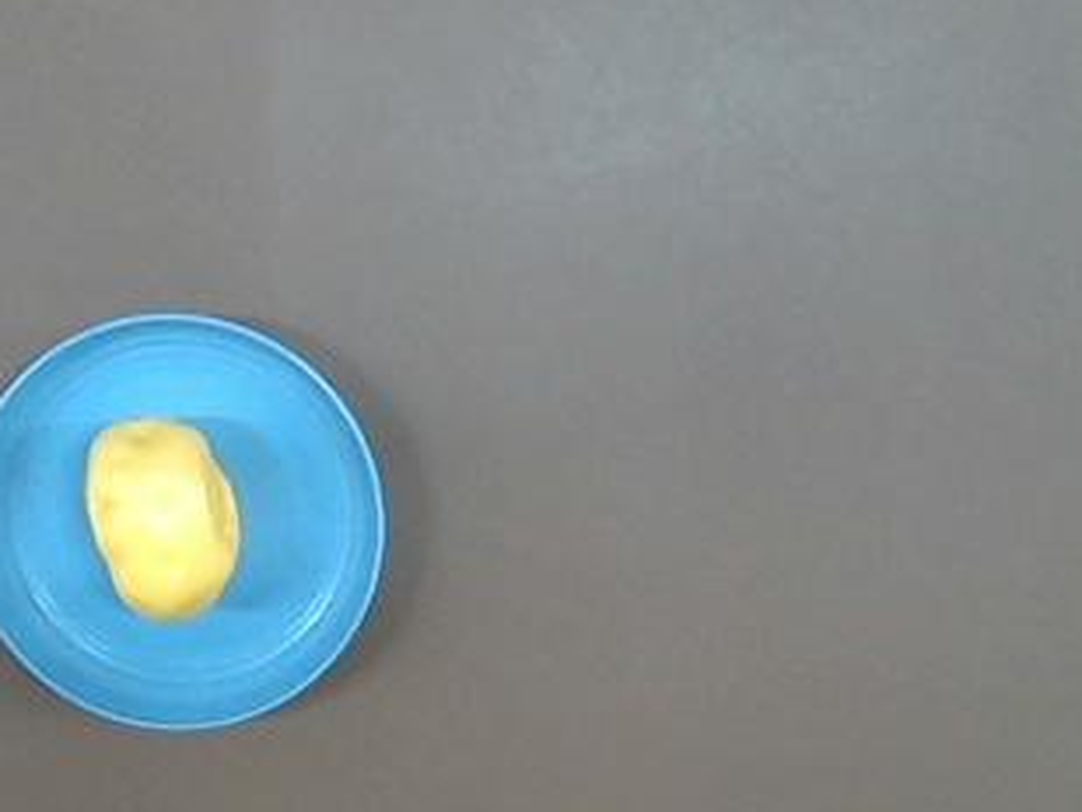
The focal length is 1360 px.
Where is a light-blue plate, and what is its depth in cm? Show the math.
Pixel: (288, 442)
Edge pixels: (173, 316), (173, 729)
Apparent size = 729 - 316 = 413 px
Real size ≈ 19.8 cm
Distance from the camera = focal length * real size / apparent size = 1360 * 19.8 / 413 = 65.2 cm
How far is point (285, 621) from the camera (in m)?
0.65
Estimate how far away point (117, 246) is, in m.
0.64
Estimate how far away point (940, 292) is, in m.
0.63
